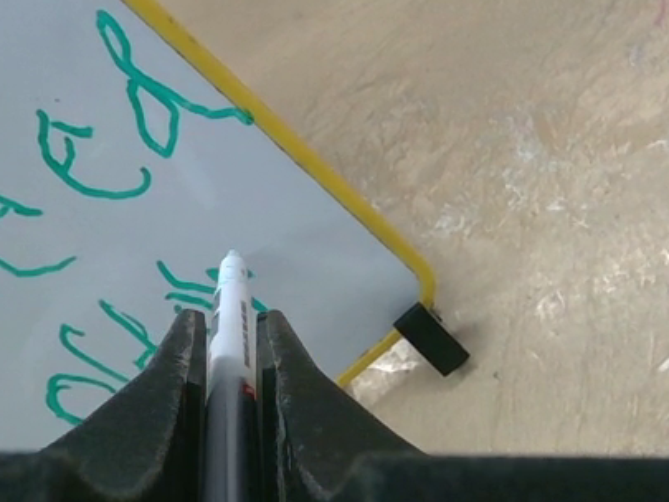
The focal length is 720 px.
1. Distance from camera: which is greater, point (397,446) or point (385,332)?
Point (385,332) sits farther back.
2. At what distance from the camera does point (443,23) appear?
That's 34.7 centimetres.
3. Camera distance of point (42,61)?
Point (42,61) sits about 18.6 centimetres away.
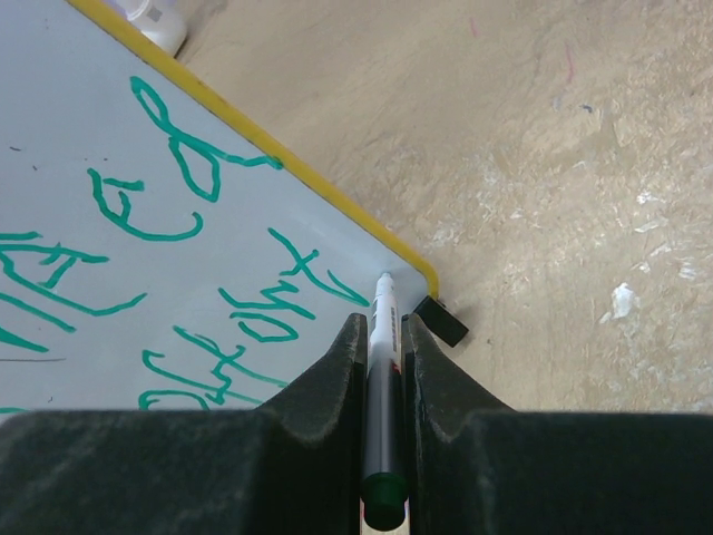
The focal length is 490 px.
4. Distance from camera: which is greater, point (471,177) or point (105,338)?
Point (471,177) sits farther back.
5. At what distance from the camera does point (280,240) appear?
That's 20.2 centimetres.
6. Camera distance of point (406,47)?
Point (406,47) sits about 33.4 centimetres away.
